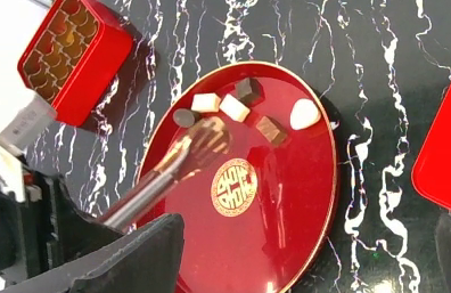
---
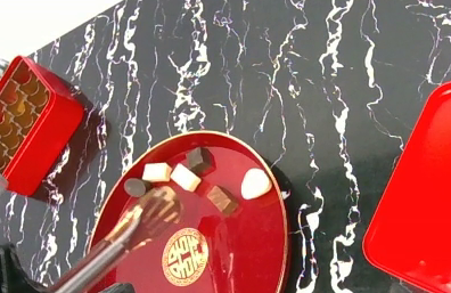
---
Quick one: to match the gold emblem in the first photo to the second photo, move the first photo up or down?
down
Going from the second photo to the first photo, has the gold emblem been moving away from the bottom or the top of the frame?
the bottom
